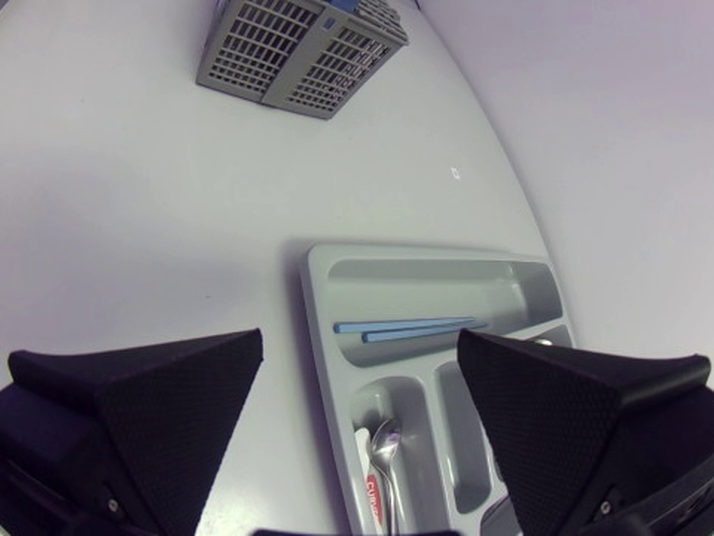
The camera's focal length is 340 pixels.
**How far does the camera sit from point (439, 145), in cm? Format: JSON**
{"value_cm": 45}

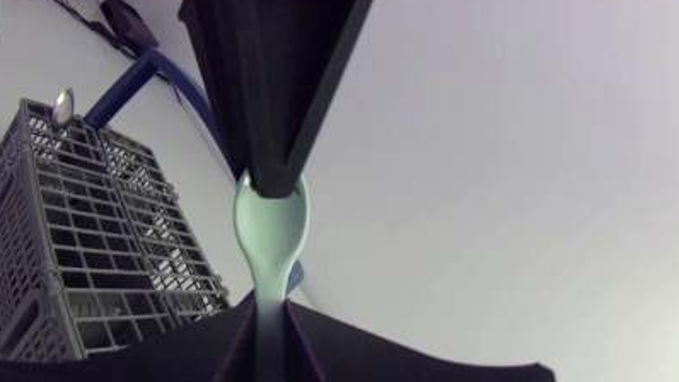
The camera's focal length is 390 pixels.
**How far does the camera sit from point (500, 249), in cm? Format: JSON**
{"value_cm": 67}

